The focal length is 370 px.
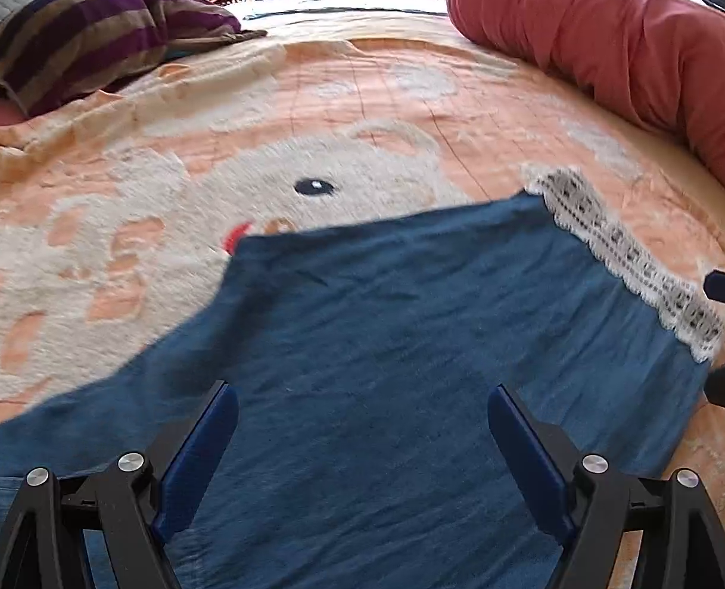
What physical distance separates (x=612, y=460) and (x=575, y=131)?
43.7 cm

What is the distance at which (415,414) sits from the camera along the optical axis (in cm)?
15.8

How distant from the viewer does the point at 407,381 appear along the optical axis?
168mm

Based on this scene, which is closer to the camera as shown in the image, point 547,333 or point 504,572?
point 504,572

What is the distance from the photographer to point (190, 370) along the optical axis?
0.548ft

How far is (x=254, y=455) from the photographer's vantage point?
5.67 inches

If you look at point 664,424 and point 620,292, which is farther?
point 620,292

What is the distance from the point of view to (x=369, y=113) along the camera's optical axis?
0.385 meters

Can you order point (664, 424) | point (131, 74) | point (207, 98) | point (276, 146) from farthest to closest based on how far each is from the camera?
point (131, 74)
point (207, 98)
point (276, 146)
point (664, 424)

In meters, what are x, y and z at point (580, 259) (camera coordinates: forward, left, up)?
(0.229, -0.156, 0.025)

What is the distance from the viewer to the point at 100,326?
19.6cm

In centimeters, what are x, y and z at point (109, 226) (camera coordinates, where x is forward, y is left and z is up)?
(25.8, 21.9, 5.9)

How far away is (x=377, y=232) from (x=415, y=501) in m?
0.162

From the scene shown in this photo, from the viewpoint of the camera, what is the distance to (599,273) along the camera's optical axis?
22.0 cm

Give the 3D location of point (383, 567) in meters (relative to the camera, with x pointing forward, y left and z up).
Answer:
(0.115, -0.008, -0.108)

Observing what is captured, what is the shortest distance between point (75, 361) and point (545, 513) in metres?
0.251

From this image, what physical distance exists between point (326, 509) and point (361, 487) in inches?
0.70

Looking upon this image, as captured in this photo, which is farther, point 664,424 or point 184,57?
point 184,57

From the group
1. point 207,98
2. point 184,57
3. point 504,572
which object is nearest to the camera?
point 504,572

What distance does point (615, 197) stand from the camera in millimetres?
305

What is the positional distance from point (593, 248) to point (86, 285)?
381 millimetres

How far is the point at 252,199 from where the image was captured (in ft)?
0.910

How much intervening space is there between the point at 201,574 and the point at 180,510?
3.13 inches
